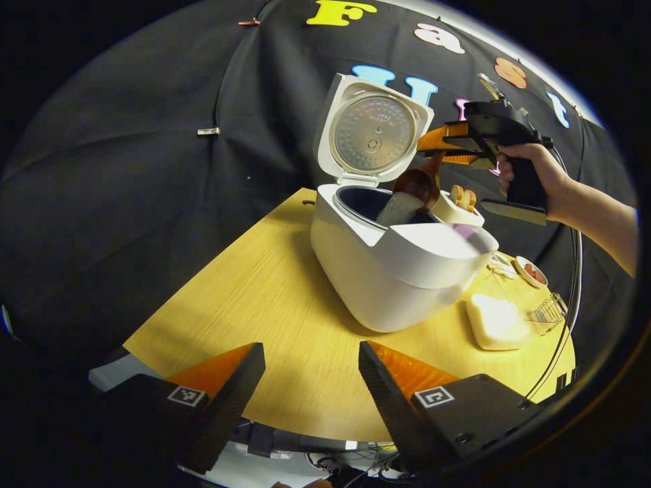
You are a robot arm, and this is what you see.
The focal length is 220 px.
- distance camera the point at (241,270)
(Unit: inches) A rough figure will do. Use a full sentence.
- The distance from the camera to the point at (241,270) is 15 in.
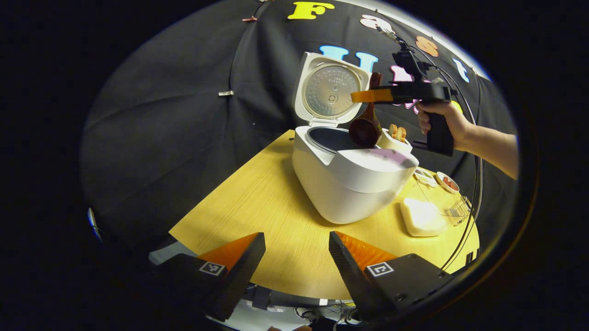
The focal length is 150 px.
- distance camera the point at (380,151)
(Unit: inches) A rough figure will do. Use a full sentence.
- The distance from the camera to the point at (380,151) is 9 in.
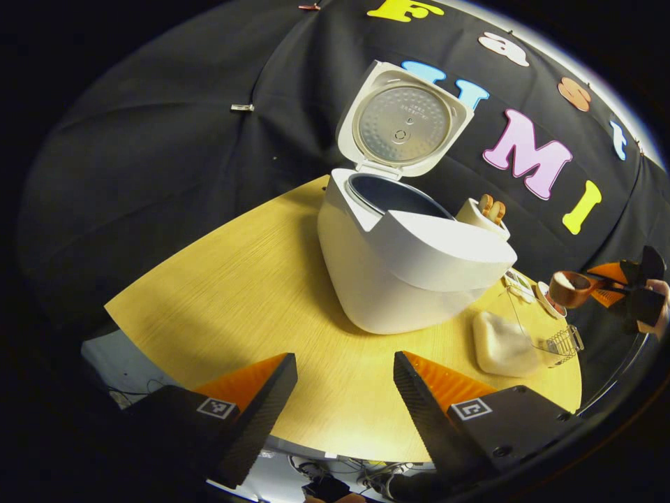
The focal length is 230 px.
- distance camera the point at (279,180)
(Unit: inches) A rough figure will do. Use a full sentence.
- The distance from the camera to the point at (279,180) is 34 in.
